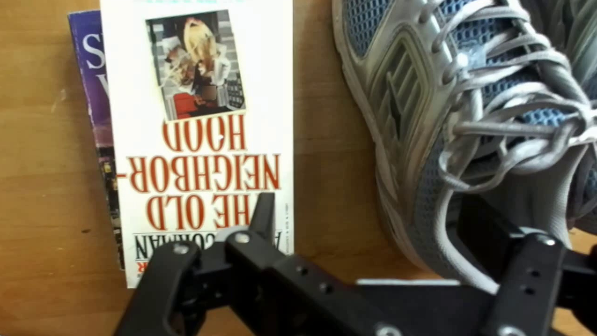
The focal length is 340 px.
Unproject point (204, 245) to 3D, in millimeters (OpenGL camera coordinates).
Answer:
(-59, -49, -218)

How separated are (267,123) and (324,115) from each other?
0.202 ft

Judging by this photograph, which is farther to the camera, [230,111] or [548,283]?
[230,111]

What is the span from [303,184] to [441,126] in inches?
4.81

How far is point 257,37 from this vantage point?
0.20 m

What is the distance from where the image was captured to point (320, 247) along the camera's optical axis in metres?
0.27

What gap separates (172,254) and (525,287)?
0.10m

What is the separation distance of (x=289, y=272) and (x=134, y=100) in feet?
0.52

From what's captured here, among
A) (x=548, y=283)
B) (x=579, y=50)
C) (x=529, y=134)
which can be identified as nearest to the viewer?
(x=548, y=283)

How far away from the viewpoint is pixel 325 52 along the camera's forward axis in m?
0.24

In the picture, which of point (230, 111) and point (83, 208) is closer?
point (230, 111)

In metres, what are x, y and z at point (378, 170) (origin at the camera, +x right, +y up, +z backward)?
(0.055, -0.002, -0.236)

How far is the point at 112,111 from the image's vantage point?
20.0cm

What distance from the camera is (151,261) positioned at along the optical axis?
0.335 feet

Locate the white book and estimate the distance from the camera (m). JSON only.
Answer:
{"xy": [195, 139], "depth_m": 0.205}

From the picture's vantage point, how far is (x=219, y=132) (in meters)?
0.20

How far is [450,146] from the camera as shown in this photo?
0.512 feet

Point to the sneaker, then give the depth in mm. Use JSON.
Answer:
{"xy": [410, 102], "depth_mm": 181}

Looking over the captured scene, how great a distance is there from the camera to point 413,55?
0.575ft
